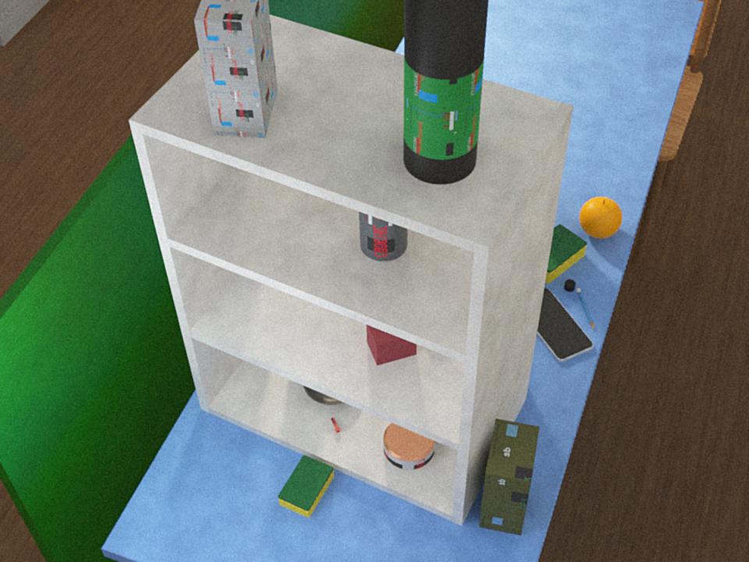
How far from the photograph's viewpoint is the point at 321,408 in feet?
5.889

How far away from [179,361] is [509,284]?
2.870ft

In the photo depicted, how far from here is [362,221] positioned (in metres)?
1.405

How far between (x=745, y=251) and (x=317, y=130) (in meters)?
2.303

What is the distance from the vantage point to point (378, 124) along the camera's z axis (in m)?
1.316

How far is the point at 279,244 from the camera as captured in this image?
1471 mm

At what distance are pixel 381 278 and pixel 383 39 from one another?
1.436 metres

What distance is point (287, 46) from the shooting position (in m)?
1.424

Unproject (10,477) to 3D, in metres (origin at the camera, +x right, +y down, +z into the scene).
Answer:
(-0.535, 0.288, 1.548)

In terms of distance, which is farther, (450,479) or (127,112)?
(127,112)

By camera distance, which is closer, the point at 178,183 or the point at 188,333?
the point at 178,183

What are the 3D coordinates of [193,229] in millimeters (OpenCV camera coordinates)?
(-256, -74, 1494)

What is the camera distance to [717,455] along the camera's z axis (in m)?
2.788

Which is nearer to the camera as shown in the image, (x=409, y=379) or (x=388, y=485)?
(x=409, y=379)

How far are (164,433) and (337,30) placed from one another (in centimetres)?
97.8

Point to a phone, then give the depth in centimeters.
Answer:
(560, 330), 190.8 centimeters

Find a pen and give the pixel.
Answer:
[585, 307]

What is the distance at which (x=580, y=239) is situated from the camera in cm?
201.4

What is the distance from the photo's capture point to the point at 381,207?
1.220 metres
